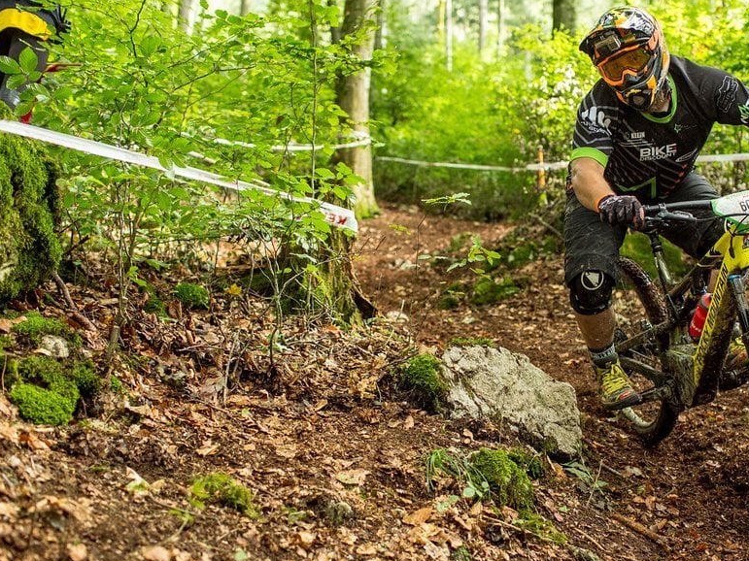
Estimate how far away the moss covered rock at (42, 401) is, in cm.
287.5
